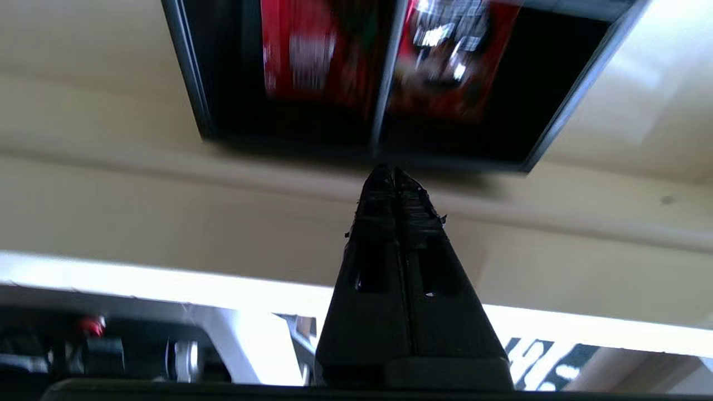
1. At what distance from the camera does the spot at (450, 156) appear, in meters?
Its depth is about 0.19 meters.
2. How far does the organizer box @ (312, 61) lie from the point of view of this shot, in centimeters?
About 20 centimeters from the camera.
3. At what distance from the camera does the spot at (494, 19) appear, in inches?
It's about 7 inches away.
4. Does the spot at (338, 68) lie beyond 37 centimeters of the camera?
nope
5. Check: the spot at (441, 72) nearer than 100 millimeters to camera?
nope
